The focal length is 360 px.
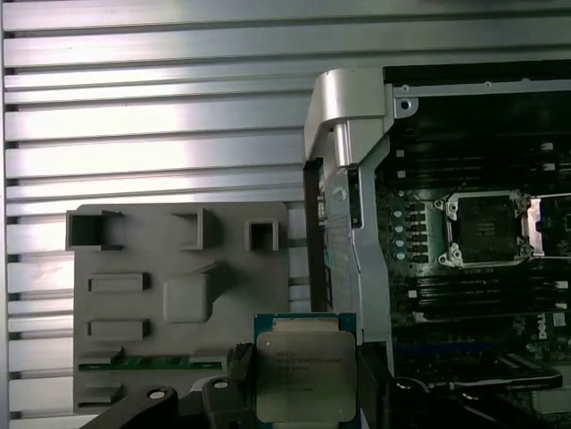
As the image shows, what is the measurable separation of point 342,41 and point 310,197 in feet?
0.57

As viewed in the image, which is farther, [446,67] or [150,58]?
[150,58]

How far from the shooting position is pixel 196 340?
1.173ft

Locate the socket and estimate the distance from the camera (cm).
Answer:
(485, 229), 35.3 cm

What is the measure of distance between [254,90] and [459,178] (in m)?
0.23

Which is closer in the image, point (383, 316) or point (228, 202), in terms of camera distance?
point (383, 316)

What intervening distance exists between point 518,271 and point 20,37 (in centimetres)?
57.6

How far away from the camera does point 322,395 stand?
0.15m

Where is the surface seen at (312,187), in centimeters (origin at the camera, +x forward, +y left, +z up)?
(35.3, -2.8, 3.2)

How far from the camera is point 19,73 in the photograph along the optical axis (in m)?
0.38

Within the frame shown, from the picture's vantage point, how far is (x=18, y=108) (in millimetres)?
374

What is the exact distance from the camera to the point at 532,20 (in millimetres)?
378

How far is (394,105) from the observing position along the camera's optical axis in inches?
8.18

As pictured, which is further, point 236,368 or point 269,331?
point 269,331

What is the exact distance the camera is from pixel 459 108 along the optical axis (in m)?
0.24

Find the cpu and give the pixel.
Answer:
[306,370]

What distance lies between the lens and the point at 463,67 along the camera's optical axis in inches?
8.12

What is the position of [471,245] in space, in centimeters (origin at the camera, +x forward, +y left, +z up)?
(35.1, -18.7, -2.6)

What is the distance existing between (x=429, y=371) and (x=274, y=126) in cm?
27.5
